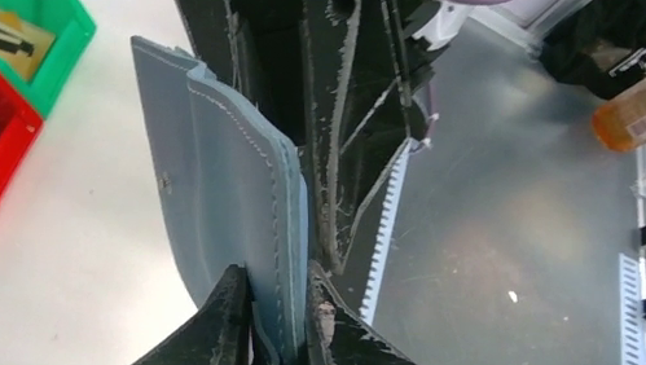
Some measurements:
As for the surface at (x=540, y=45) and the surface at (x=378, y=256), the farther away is the surface at (x=540, y=45).
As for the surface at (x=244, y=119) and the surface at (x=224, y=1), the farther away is the surface at (x=224, y=1).
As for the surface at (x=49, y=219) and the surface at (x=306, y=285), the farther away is the surface at (x=49, y=219).
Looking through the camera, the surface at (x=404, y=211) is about 65 cm away.
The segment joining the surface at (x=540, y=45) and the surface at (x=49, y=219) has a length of 76 cm.
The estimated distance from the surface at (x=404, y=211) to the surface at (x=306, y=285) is 54 cm.
